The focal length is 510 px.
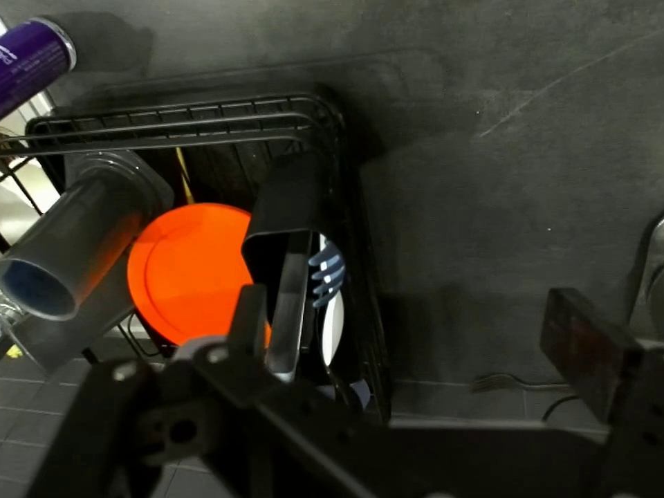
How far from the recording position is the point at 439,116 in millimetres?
386

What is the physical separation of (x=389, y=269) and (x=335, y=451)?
43.1cm

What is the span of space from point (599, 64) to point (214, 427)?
13.47 inches

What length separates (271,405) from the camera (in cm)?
9.0

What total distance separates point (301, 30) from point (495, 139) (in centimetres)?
16.5

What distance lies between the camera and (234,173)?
432 millimetres

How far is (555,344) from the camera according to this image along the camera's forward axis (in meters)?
0.156

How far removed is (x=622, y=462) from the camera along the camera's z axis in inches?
3.02

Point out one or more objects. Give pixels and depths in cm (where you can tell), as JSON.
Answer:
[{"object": "orange dish", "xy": [189, 270], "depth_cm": 43.5}, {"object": "grey cup", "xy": [78, 235], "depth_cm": 35.9}, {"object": "blue fork", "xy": [326, 275]}, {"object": "flat dark-grey utensil", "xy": [290, 297]}, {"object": "white spoon", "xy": [333, 328]}]

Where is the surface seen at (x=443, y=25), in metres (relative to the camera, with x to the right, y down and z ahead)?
(0.074, -0.149, 0.342)

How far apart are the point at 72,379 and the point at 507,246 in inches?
25.98

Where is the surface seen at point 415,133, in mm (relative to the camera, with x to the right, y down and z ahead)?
(65, -91, 400)

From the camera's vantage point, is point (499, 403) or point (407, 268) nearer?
point (407, 268)

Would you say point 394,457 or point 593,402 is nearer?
point 394,457

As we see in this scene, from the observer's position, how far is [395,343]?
0.582 meters

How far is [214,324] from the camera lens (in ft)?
1.498

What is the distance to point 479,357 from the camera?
569 millimetres

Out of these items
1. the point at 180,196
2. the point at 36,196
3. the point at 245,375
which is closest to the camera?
the point at 245,375
